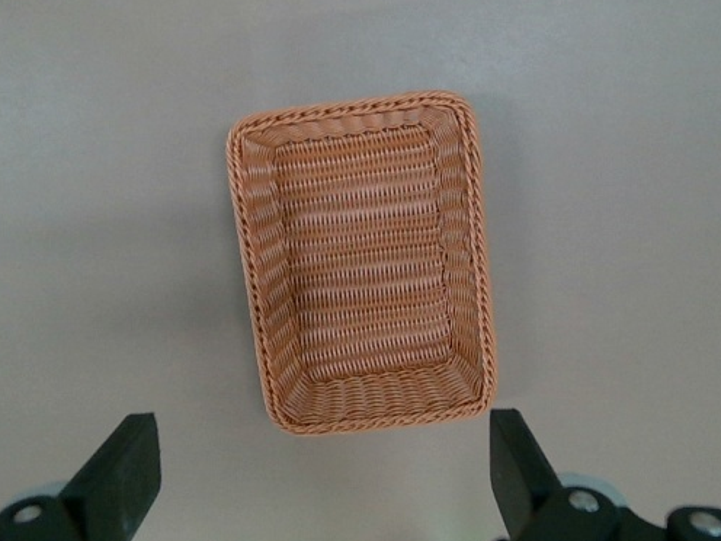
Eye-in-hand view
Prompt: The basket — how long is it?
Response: 0.337 metres

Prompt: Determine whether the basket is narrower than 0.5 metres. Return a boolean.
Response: true

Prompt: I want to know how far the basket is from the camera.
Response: 0.603 metres

